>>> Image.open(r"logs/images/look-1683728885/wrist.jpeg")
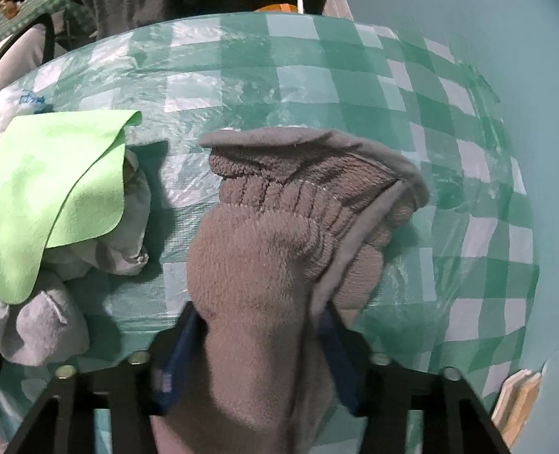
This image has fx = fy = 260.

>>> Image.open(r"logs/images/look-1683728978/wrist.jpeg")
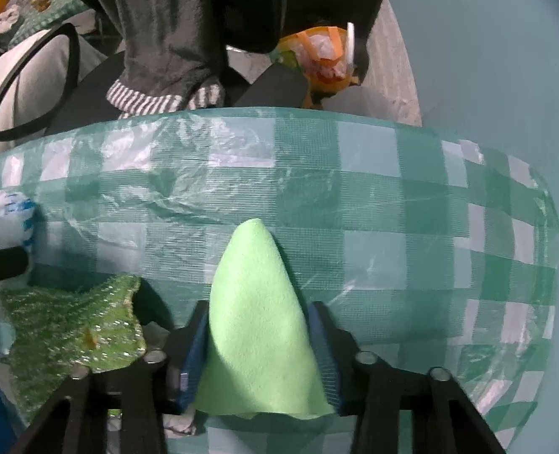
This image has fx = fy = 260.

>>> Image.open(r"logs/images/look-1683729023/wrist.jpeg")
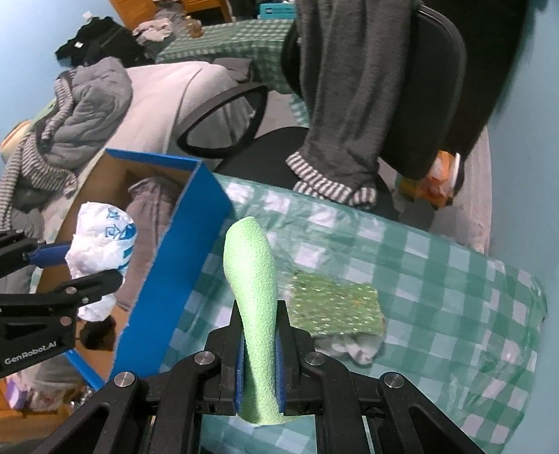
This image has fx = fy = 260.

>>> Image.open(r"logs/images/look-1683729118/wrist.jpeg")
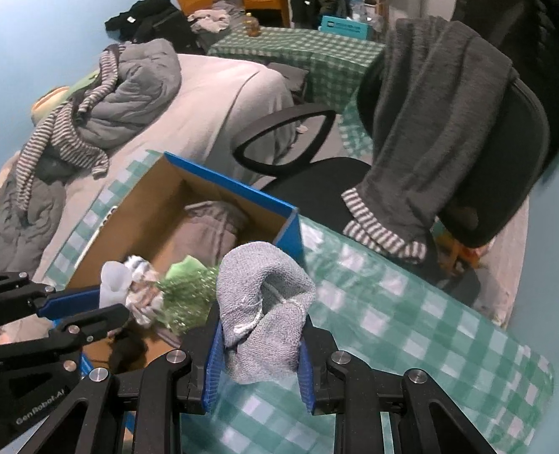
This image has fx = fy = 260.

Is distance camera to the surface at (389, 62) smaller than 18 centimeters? no
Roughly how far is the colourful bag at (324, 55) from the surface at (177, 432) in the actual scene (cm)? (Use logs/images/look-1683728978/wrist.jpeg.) 72.0
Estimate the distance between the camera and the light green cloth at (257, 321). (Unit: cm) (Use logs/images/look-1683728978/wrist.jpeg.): 10.2
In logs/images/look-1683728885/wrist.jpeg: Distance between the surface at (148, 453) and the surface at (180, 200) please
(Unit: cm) 11.7
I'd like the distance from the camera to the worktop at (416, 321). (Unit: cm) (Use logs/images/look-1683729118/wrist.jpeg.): 29.9
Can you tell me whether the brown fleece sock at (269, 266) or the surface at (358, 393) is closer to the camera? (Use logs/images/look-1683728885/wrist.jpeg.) surface at (358, 393)
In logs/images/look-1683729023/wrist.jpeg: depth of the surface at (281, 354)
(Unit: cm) 8.2
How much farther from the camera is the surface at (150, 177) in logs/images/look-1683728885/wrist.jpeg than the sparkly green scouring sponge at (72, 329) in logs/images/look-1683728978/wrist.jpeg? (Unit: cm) 4.2
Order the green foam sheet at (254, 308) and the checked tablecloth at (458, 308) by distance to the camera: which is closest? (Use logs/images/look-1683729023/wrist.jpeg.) green foam sheet
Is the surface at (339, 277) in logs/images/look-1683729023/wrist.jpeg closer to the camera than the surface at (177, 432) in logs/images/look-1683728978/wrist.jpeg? no
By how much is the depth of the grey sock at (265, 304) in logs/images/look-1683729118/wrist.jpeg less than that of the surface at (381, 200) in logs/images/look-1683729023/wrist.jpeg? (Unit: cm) 47.5
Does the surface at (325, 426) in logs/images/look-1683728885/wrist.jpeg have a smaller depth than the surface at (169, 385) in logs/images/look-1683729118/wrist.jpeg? no
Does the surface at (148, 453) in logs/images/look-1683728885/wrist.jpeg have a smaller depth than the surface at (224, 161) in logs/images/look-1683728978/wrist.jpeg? yes
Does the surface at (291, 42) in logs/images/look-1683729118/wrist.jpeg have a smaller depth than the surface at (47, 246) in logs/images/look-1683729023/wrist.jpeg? no
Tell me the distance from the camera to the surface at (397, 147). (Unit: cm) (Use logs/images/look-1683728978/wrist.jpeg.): 13.5
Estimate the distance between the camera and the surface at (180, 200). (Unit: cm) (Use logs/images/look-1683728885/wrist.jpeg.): 13.0
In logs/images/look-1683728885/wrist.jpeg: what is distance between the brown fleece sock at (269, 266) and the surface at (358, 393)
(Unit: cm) 5.8
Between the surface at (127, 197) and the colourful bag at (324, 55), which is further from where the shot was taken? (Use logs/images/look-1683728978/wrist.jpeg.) colourful bag at (324, 55)
